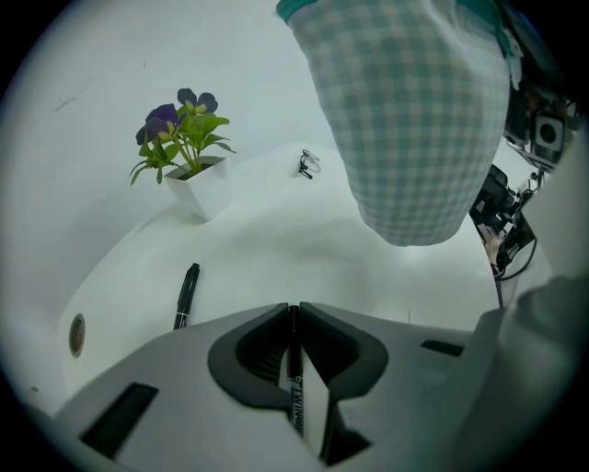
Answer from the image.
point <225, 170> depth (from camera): 16 cm
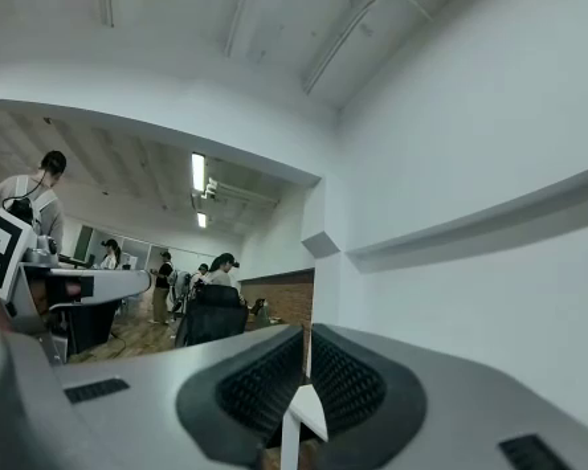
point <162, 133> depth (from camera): 135 cm
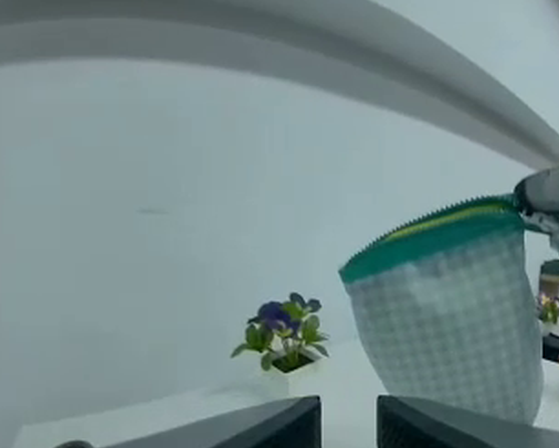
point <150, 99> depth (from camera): 51 cm
